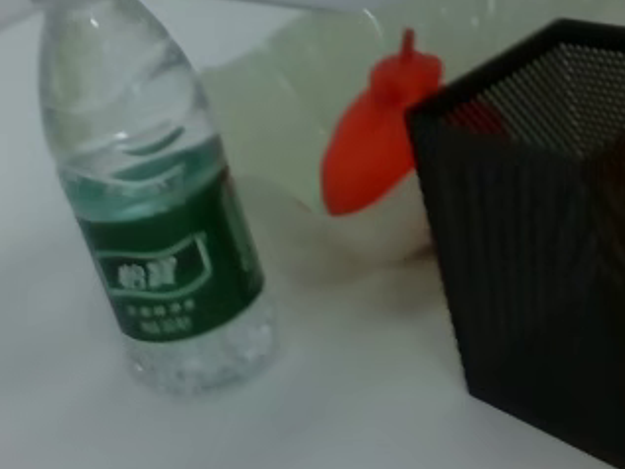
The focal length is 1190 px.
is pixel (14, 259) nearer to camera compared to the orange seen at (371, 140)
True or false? False
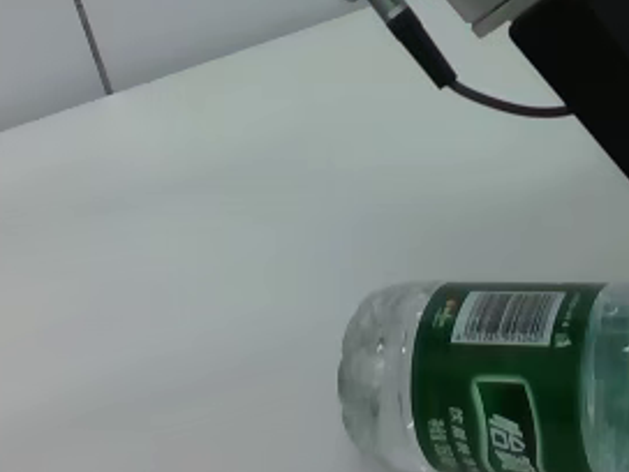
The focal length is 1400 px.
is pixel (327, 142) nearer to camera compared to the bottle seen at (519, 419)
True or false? False
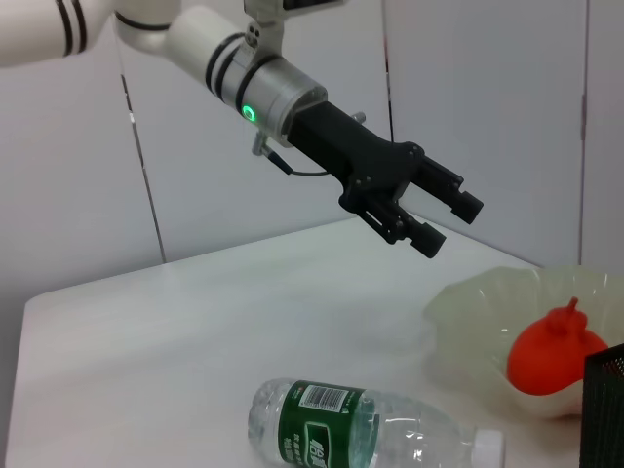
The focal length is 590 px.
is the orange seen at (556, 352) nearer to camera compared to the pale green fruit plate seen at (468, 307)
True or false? True
